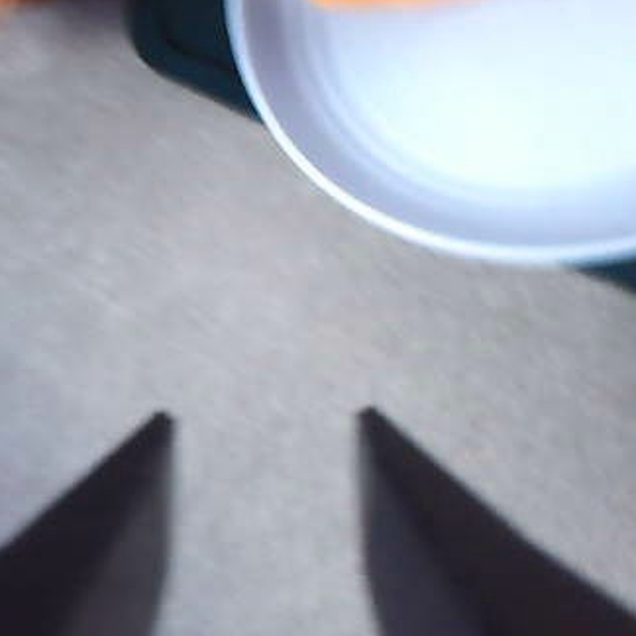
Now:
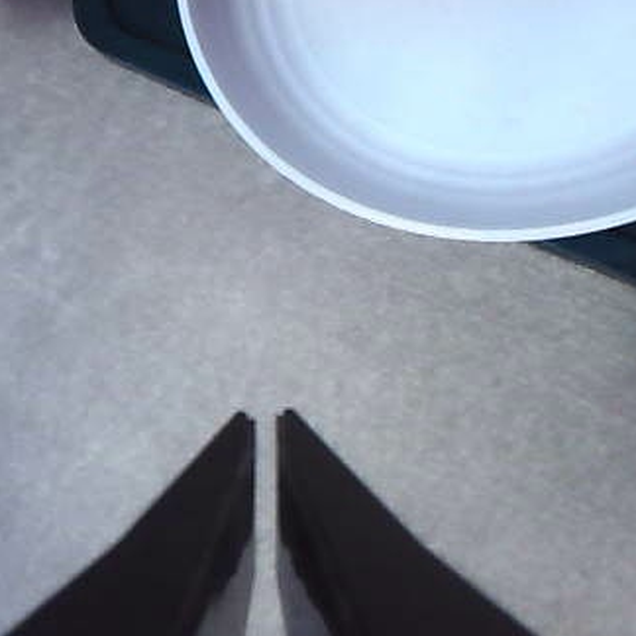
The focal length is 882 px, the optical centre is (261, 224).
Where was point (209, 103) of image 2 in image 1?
[254, 119]
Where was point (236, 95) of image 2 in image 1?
[284, 116]
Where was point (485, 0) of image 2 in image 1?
[519, 32]
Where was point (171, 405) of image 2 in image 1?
[214, 402]
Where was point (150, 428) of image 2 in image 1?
[193, 423]
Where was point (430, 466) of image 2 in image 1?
[458, 465]
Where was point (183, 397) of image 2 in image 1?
[225, 395]
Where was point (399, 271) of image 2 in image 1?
[431, 283]
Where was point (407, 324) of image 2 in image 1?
[438, 333]
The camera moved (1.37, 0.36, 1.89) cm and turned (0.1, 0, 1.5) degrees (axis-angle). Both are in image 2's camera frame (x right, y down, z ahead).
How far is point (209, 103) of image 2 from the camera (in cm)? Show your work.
Same point in image 1: (254, 119)
Lens distortion: small
Corrected for the turn = (254, 119) rotated by (-0.1, 0, -1.5) degrees = (251, 121)
Shift in x = 251 − 209 = 42 px
Pixels from centre = 251 − 261 = -10 px
Depth = (focal length × move right − pixels from centre × move ahead) ÷ shift = (882 × 1.37 − (-10) × 1.89) ÷ 42 = (1208.34 − (-18.9)) ÷ 42 = 1227.24 ÷ 42 = 29.2 cm
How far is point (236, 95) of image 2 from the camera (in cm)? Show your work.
Same point in image 1: (284, 116)
Lens distortion: small
Corrected for the turn = (284, 116) rotated by (-0.1, 0, -1.5) degrees = (281, 117)
Shift in x = 281 − 236 = 45 px
Pixels from centre = 281 − 261 = 20 px
Depth = (focal length × move right − pixels from centre × move ahead) ÷ shift = (882 × 1.37 − 20 × 1.89) ÷ 45 = (1208.34 − 37.8) ÷ 45 = 1170.54 ÷ 45 = 26.0 cm
